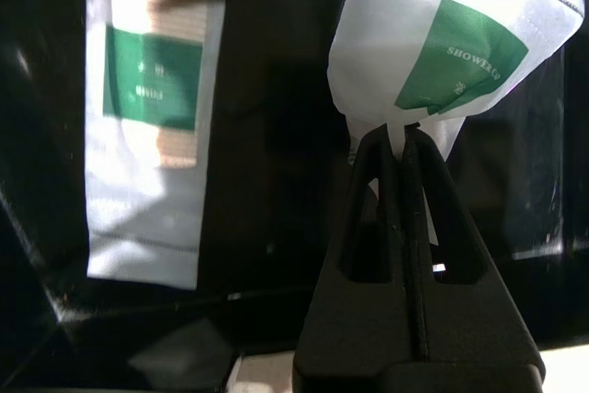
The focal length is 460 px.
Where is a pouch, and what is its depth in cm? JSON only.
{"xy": [449, 36], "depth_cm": 10.8}
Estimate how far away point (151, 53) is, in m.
0.138
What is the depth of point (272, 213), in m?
0.163
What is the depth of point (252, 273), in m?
0.172
